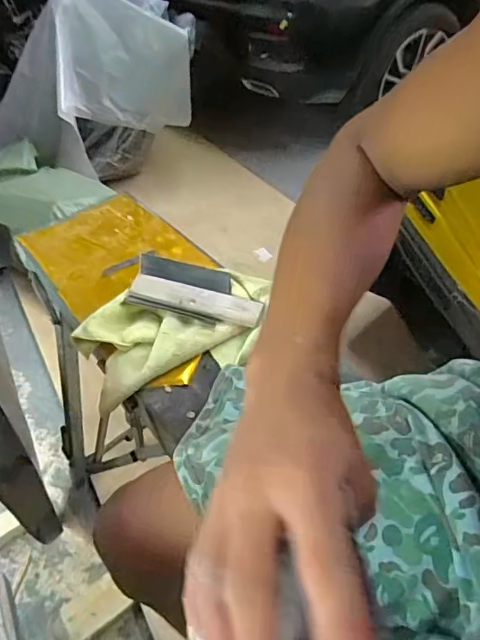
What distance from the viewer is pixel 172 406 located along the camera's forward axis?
0.632 m

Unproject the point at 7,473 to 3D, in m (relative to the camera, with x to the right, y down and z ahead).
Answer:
(-0.465, 0.305, 0.999)

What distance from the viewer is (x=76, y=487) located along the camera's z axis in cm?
127.0

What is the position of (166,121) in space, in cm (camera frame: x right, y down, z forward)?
(-32.9, -87.7, 219.0)

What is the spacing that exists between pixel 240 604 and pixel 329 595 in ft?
0.120

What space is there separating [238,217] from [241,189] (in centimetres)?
31.0

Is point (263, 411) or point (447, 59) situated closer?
point (263, 411)

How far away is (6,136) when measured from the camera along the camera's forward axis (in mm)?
1996

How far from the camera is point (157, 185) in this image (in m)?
2.289

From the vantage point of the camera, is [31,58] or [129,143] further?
[129,143]

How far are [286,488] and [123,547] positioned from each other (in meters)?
0.316

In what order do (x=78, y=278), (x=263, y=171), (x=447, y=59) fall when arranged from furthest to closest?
1. (x=263, y=171)
2. (x=78, y=278)
3. (x=447, y=59)

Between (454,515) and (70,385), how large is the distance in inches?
30.80

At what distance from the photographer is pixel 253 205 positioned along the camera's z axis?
6.830 ft

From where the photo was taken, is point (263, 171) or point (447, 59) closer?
point (447, 59)

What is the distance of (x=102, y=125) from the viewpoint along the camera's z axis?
2070 millimetres

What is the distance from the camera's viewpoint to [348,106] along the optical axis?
2495mm

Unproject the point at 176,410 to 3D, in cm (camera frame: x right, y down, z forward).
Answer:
(-7.9, 11.0, 62.9)

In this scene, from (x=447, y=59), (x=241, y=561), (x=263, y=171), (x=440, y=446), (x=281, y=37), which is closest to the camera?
(x=241, y=561)

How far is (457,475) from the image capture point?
42.3 cm

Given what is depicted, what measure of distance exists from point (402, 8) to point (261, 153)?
846mm

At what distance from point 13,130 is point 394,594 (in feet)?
7.058

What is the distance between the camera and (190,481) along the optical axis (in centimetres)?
46.6
